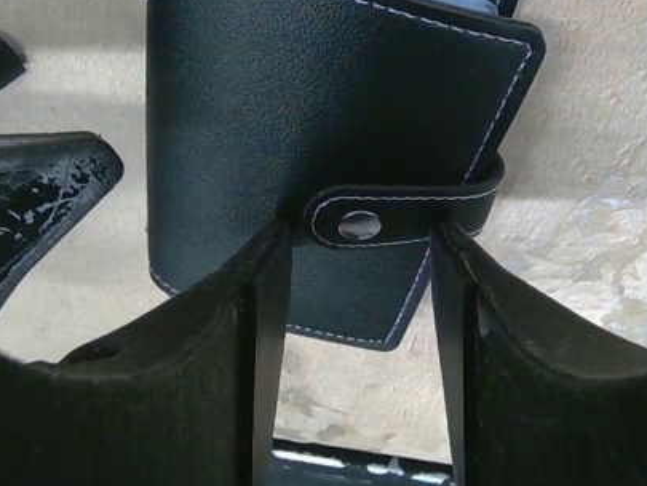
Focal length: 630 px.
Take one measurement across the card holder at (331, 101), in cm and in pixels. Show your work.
Actual size ≈ 8.2 cm
Opposite edges: (147, 86), (503, 170)
Size in pixels = sqrt((503 - 147)^2 + (170 - 86)^2) = 366 px
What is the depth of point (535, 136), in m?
0.146
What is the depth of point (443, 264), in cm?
12.3
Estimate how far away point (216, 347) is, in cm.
7.7
